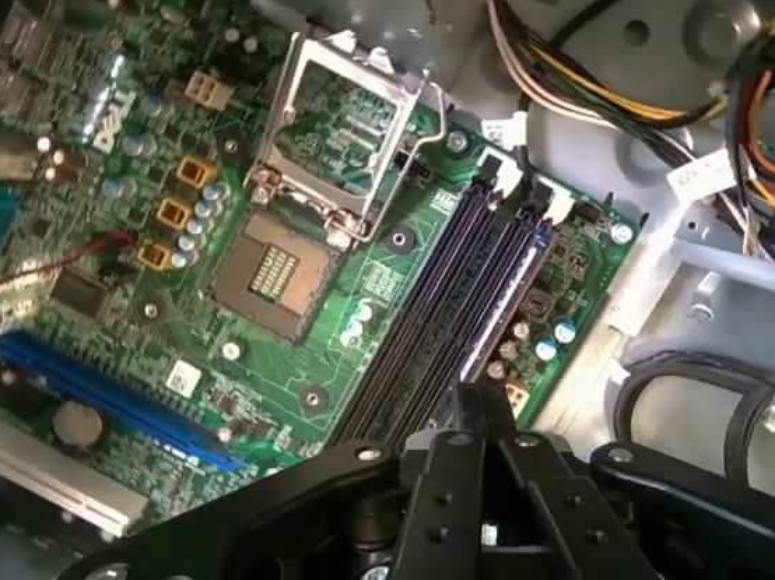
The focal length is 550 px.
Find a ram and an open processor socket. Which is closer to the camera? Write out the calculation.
Ram: at (512, 288), depth ≈ 19.6 cm
Open processor socket: at (279, 274), depth ≈ 21.9 cm
Comparison: 19.6 < 21.9
Closer to the camera: ram
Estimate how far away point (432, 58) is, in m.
0.163
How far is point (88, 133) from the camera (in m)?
0.215
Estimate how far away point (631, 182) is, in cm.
22.0
